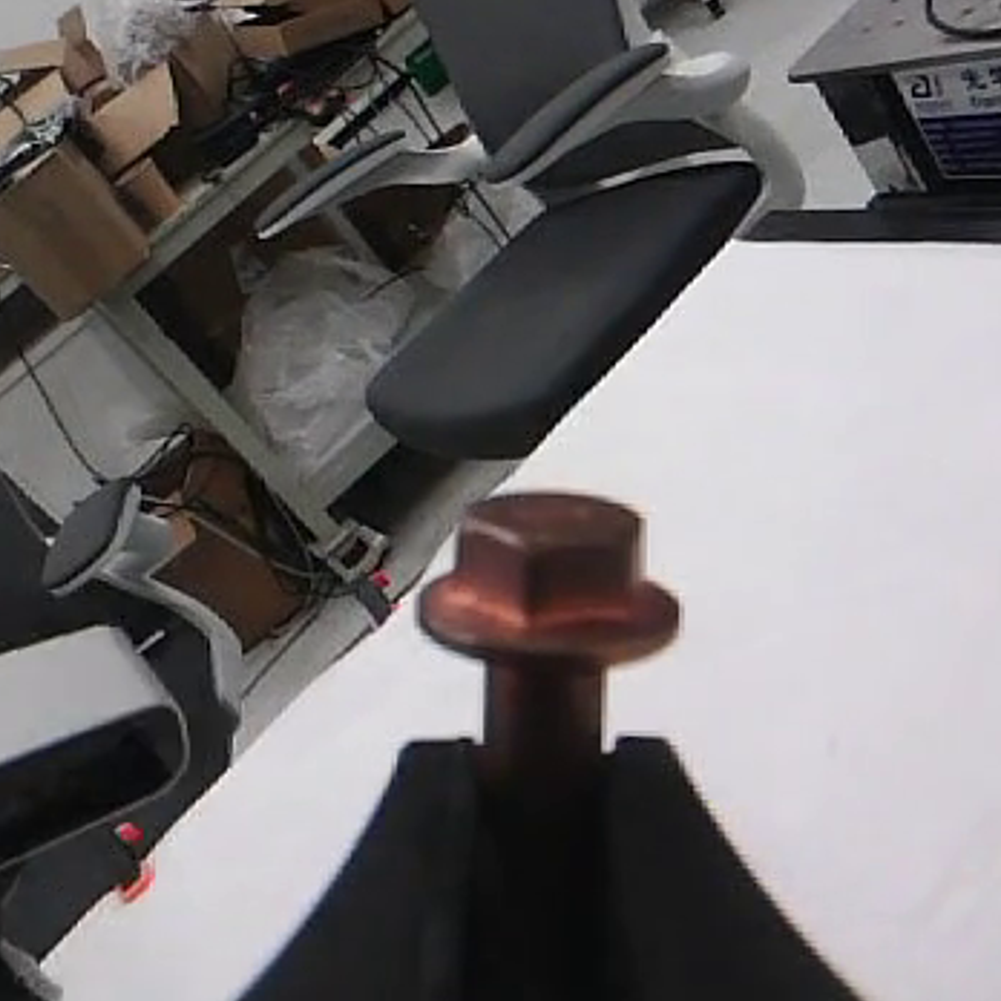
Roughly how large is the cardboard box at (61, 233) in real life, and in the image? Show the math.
Physical size ≈ 17.9 cm
Opposite edges: (17, 272), (113, 190)
Size in the image = √((113 − 17)² + (272 − 190)²) = 126 px
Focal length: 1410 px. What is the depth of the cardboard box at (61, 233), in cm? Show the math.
Depth = focal length × physical size ÷ size in the image = 1410 × 17.9 ÷ 126 = 200.3 cm
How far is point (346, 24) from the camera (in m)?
2.174
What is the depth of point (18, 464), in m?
2.598
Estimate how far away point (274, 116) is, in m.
2.181
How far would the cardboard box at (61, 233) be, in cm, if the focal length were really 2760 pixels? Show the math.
Depth = focal length × physical size ÷ size in the image = 2760 × 17.9 ÷ 126 = 392.1 cm
